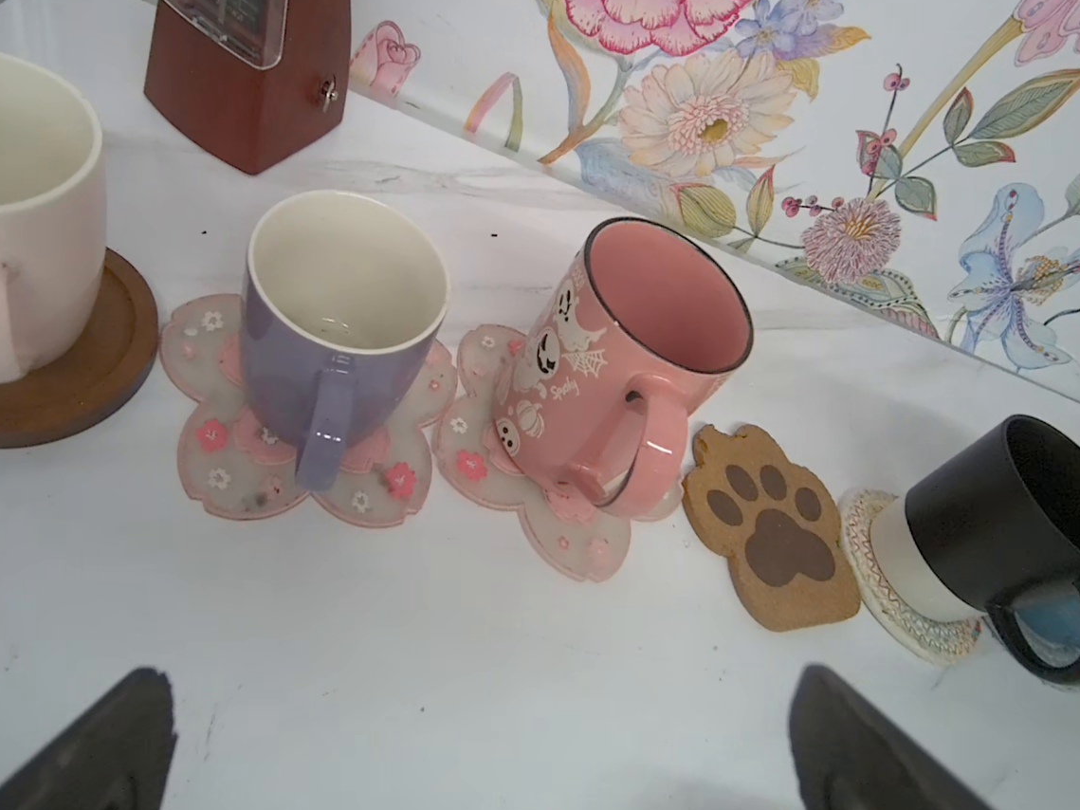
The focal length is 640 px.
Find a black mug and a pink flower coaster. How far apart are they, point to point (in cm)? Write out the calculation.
Black mug: at (1018, 523), depth ≈ 32.7 cm
Pink flower coaster: at (235, 464), depth ≈ 29.5 cm
Gap in the image plane ≈ 39.1 cm
Depth gap = 32.7 - 29.5 = 3.2 cm
Straight-line distance = sqrt(gap in the image plane^2 + depth gap^2) = sqrt(39.1^2 + 3.2^2) = 39.2 cm
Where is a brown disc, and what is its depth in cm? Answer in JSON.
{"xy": [27, 413], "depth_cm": 26.7}
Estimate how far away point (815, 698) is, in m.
0.09
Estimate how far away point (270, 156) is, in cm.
41.0
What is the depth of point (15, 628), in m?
0.23
